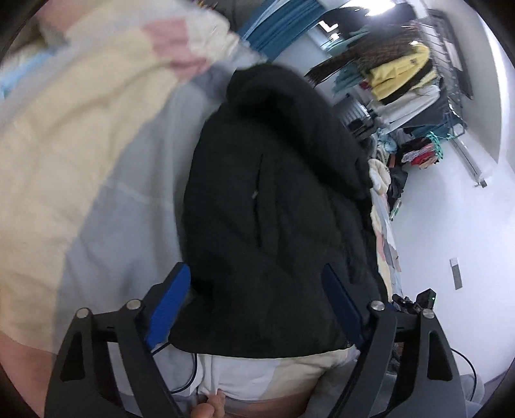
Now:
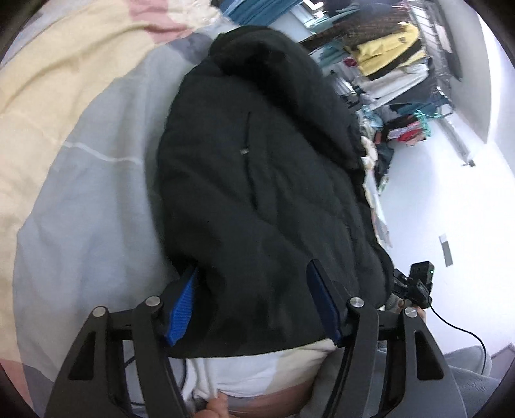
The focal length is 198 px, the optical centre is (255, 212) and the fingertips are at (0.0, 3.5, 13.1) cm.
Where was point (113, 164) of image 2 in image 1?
[148, 205]
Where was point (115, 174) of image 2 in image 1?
[150, 212]
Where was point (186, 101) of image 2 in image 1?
[207, 150]
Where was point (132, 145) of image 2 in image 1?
[163, 188]
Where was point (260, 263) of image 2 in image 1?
[258, 290]
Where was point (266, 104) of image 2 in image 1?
[277, 145]
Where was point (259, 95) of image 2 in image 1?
[272, 136]
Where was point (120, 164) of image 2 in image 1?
[154, 205]
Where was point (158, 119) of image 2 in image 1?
[184, 163]
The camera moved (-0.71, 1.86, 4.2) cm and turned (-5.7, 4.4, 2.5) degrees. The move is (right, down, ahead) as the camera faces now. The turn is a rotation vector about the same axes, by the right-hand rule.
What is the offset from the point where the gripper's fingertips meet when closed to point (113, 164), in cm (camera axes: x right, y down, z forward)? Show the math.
In image 1: (148, 205)
Lens distortion: too large to triangulate
Depth by eye ~ 12.9 cm
Right of the camera ~ -11.7 cm
Down from the camera ~ -3.9 cm
Offset = (right, down, depth) - fingertips = (-11.7, -3.9, 12.9) - (0.0, 3.5, 13.1) = (-11.7, -7.4, -0.2) cm
Between the fingers? no
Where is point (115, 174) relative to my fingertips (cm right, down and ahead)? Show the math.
In image 1: (150, 212)
Lens distortion: too large to triangulate
Depth by eye ~ 12.8 cm
Right of the camera ~ -11.2 cm
Down from the camera ~ -3.0 cm
Offset = (right, down, depth) - fingertips = (-11.2, -3.0, 12.8) - (0.0, 3.5, 13.1) = (-11.2, -6.5, -0.3) cm
Between the fingers? no
